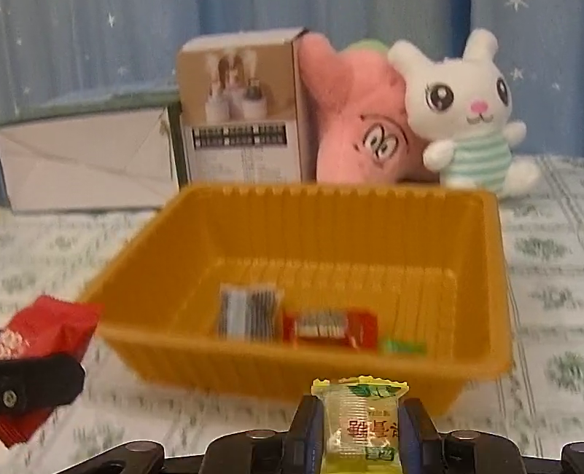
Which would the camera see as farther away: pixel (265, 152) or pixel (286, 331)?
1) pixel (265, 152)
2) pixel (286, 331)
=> 1
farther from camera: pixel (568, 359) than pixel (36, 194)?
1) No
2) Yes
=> 1
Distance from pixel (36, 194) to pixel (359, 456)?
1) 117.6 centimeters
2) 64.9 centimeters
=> 2
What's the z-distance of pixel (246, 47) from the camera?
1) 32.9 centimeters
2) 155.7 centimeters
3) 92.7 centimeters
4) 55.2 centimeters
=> 4
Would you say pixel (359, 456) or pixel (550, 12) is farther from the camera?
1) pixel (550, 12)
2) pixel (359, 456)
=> 1
